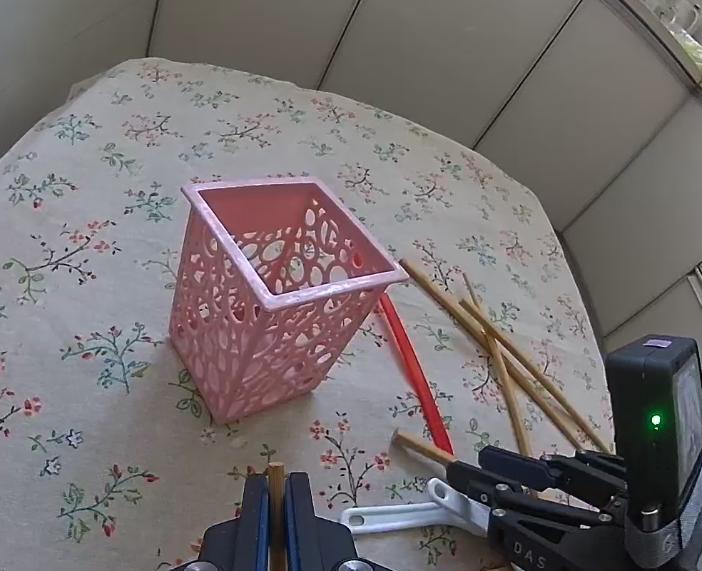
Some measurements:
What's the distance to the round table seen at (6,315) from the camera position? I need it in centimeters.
I'd say 19.3 cm.
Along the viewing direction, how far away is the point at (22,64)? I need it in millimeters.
Depth: 374 mm.
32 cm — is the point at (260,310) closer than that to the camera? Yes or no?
yes
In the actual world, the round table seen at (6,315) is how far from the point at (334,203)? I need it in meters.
About 0.194 m.
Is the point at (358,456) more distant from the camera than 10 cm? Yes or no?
yes
